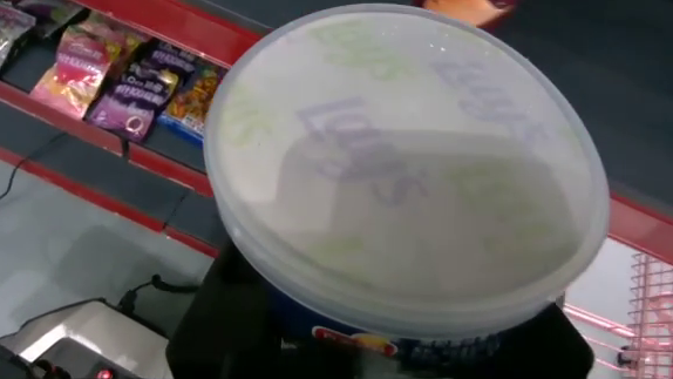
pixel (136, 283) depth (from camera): 1.09 meters
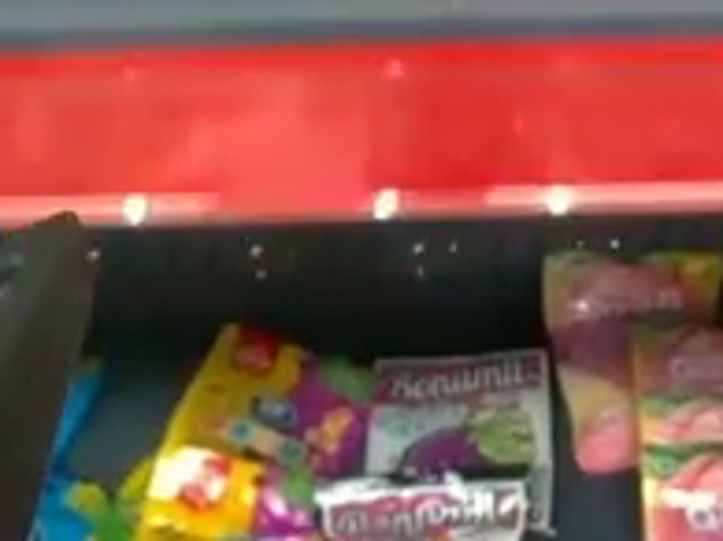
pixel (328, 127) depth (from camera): 0.29 meters
